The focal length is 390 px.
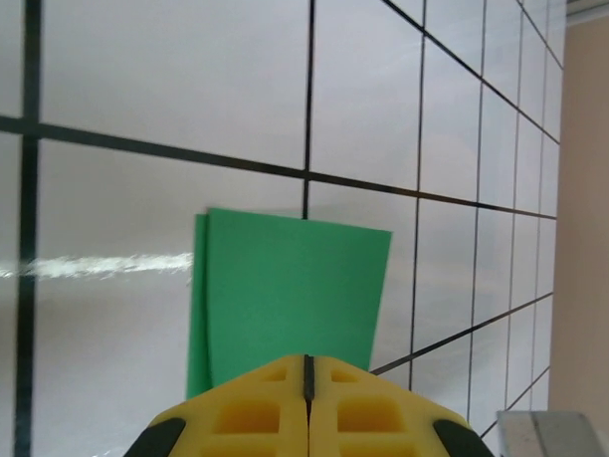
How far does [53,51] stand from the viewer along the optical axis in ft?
0.327

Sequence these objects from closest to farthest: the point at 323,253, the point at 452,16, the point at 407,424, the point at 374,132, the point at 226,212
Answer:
1. the point at 407,424
2. the point at 226,212
3. the point at 323,253
4. the point at 374,132
5. the point at 452,16

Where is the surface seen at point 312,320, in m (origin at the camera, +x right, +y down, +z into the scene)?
(0.004, 0.040, 0.174)

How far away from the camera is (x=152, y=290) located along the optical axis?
0.120 meters

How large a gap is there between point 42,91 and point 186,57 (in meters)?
0.045

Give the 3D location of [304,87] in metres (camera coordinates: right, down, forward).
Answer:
(0.000, -0.060, 0.167)

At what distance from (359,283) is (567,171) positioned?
0.525 m

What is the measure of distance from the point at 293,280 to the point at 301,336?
0.025 m

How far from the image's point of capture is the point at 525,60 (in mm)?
401

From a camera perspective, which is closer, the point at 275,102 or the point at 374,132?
the point at 275,102

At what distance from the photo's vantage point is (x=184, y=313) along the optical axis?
0.422 ft

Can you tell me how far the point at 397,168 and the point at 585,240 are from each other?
48.4cm

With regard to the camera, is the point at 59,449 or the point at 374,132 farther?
the point at 374,132

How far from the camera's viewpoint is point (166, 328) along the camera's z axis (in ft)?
0.407

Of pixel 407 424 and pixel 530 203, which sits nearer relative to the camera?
pixel 407 424

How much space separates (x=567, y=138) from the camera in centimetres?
57.0

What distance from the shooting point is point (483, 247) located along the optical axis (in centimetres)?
32.8

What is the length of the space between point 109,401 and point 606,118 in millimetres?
677

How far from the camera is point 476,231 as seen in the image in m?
0.313

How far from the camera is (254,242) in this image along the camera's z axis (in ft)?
0.489

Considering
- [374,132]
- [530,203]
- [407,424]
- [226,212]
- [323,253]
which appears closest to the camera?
[407,424]

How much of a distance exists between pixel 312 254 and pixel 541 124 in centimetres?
41.6

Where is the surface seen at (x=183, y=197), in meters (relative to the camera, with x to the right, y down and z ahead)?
(-0.039, -0.010, 0.127)
